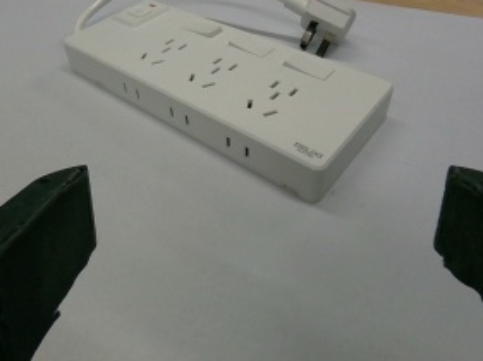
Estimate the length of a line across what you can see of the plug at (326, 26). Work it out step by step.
Real span ≈ 3.2 cm
Endpoints: (303, 16), (344, 34)
Span in the image = √((344 − 303)² + (34 − 16)²) = 45 px
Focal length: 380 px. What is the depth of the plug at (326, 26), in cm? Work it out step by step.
Depth = focal length × real span ÷ span in the image = 380 × 3.2 ÷ 45 = 27.0 cm
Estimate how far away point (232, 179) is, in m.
0.199
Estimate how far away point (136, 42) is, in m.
0.260
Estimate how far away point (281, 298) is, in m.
0.152
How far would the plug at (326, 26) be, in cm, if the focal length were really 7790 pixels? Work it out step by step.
Depth = focal length × real span ÷ span in the image = 7790 × 3.2 ÷ 45 = 554.0 cm
